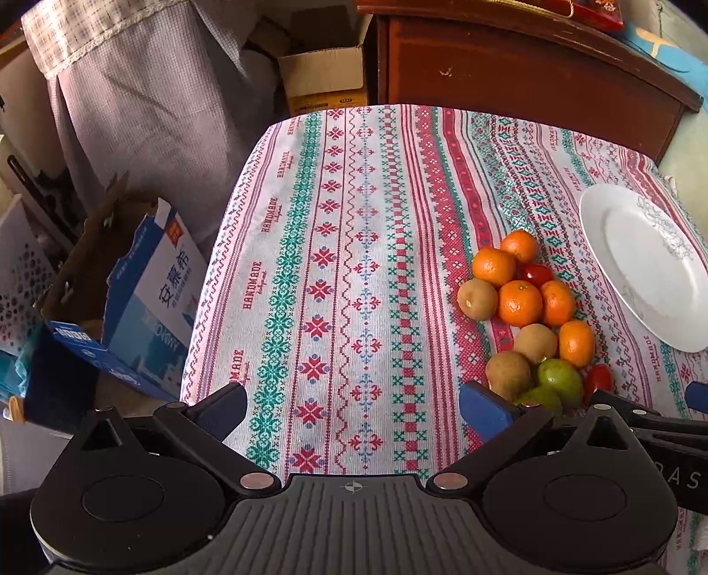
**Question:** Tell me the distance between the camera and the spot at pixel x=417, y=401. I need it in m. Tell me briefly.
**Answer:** The spot at pixel x=417, y=401 sits about 0.184 meters away.

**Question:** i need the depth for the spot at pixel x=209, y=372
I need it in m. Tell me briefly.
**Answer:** 0.193 meters, roughly.

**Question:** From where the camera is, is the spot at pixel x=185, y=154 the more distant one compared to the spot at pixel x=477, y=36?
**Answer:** Yep

